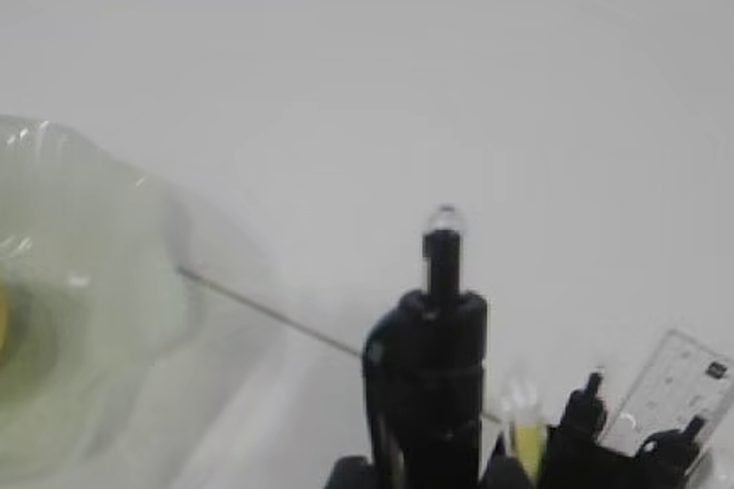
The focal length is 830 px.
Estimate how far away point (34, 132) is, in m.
0.420
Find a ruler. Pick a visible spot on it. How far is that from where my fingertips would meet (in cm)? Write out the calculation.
Where the fingertips would meet: at (423, 482), depth ~ 12.1 cm
Ruler: at (687, 382), depth ~ 26.6 cm
Forward = object depth - fingertip depth = 26.6 - 12.1 = 14.5 cm
Right of the fingertips ~ 8.2 cm
Down from the fingertips ~ -0.2 cm
Total distance = sqrt(forward**2 + right**2 + down**2) = sqrt(14.5**2 + 8.2**2 + (-0.2)**2) = 16.7 cm
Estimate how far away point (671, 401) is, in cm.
26.8
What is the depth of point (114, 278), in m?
0.405
